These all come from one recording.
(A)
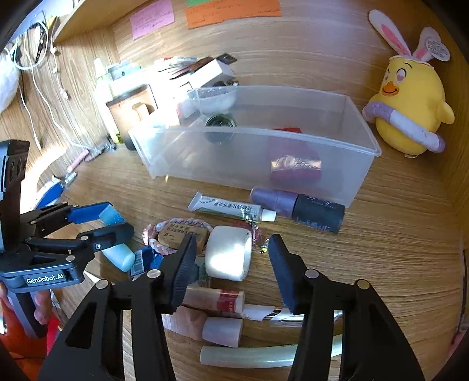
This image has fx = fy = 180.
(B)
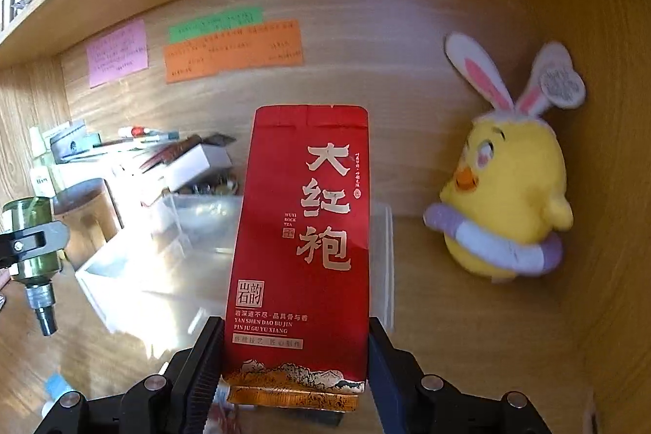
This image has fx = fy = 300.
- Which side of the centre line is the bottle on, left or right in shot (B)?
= left
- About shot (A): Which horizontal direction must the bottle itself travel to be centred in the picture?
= left
